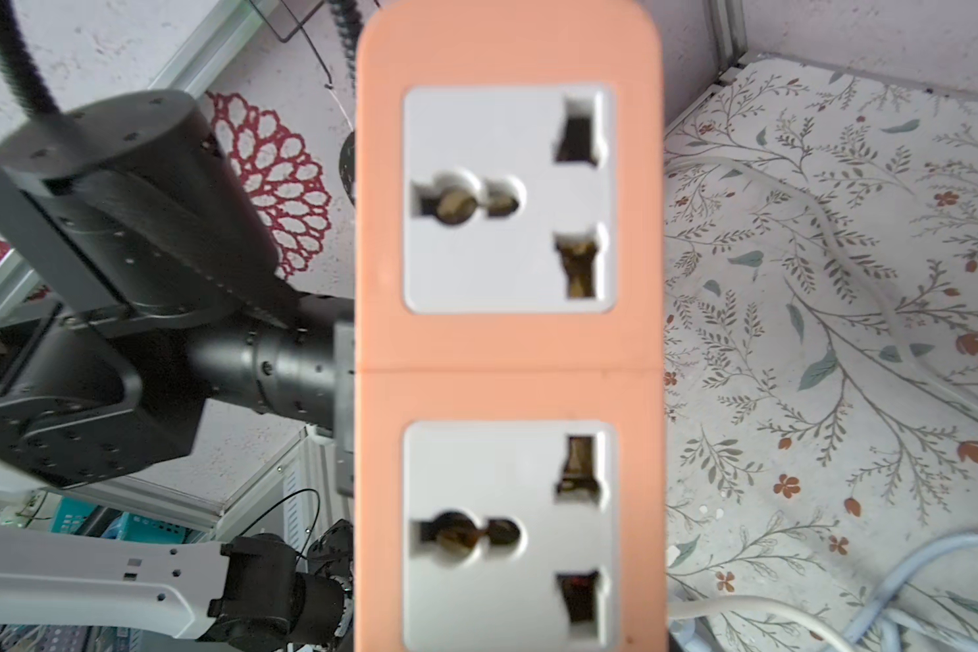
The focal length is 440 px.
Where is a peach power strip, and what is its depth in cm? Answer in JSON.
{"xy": [509, 618], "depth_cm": 7.4}
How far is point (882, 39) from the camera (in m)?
0.440
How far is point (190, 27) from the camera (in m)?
0.407
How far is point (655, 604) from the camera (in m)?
0.076
